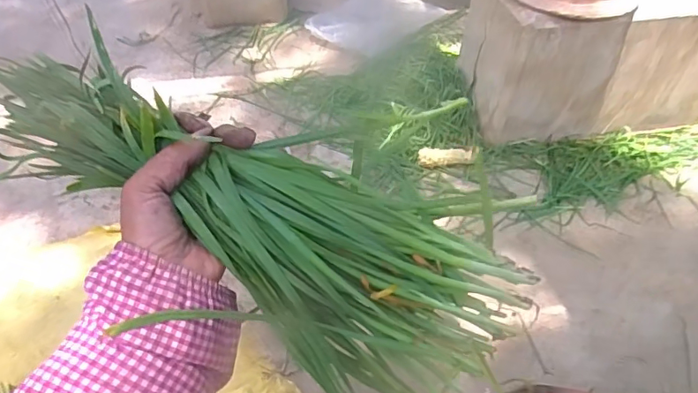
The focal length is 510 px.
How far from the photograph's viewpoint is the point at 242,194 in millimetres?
306

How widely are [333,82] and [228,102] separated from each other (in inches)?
11.20

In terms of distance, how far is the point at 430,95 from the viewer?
1191 millimetres

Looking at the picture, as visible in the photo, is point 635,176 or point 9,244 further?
point 635,176

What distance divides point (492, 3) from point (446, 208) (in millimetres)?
903

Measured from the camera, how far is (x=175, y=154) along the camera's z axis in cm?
30.9

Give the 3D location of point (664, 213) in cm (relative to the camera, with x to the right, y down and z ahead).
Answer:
(63.5, 3.6, 106.5)

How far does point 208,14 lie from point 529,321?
1.289 metres

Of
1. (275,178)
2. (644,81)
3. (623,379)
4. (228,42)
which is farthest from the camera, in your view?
(228,42)

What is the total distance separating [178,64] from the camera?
1439 mm

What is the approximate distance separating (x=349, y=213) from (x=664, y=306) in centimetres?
83.7

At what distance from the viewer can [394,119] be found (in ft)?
3.861

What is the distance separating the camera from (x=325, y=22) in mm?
1555

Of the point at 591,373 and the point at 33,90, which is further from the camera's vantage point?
the point at 591,373

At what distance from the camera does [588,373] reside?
81.1 cm

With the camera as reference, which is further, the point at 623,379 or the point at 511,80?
the point at 511,80

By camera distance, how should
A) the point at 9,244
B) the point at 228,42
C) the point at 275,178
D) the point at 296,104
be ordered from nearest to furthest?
1. the point at 275,178
2. the point at 9,244
3. the point at 296,104
4. the point at 228,42

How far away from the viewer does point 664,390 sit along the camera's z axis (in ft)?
2.539

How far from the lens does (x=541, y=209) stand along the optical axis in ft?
3.482

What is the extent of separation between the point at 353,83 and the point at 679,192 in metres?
0.779

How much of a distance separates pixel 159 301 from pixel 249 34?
1426 mm

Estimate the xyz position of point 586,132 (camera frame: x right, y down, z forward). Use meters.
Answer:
(0.542, -0.144, 1.209)

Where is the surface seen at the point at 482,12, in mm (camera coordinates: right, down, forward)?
(286, -396, 1146)
